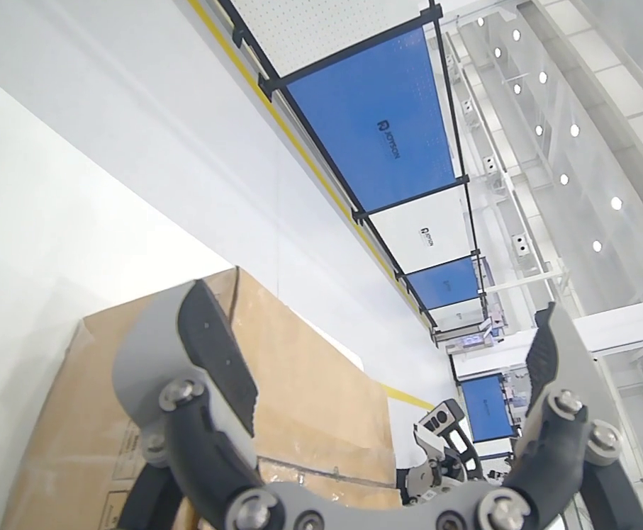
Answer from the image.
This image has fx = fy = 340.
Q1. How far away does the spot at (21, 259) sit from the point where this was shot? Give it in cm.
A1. 28.5 cm, roughly.

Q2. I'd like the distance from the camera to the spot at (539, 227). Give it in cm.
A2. It's roughly 792.7 cm from the lens.

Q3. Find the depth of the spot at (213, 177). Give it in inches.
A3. I'd estimate 62.0 in.

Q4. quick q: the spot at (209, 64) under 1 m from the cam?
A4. No

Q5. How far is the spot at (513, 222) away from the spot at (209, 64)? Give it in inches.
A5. Looks like 317.2 in.

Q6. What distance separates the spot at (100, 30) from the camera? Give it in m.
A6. 1.240 m, roughly.

